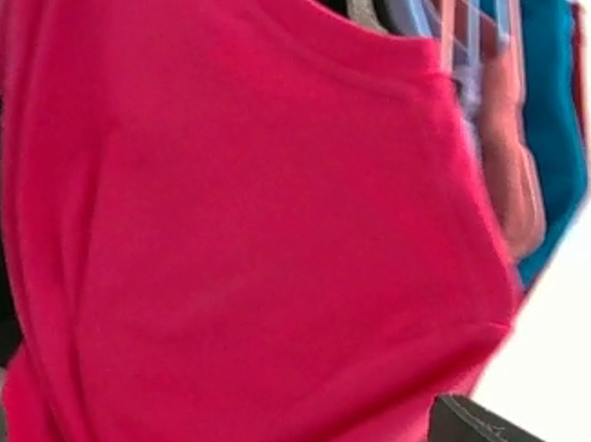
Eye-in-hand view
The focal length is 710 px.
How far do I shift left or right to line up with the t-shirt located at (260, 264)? right by 15 mm
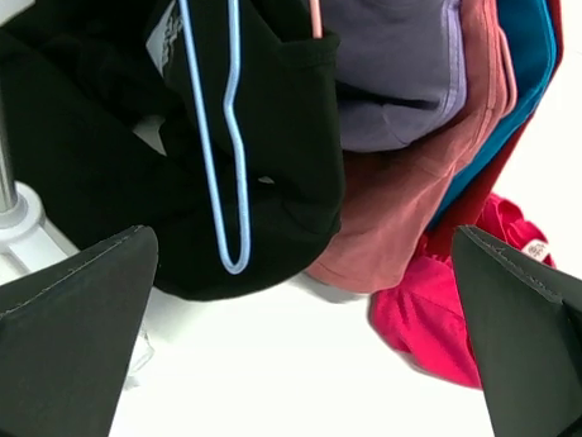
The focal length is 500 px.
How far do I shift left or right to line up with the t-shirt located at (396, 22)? right by 62 mm
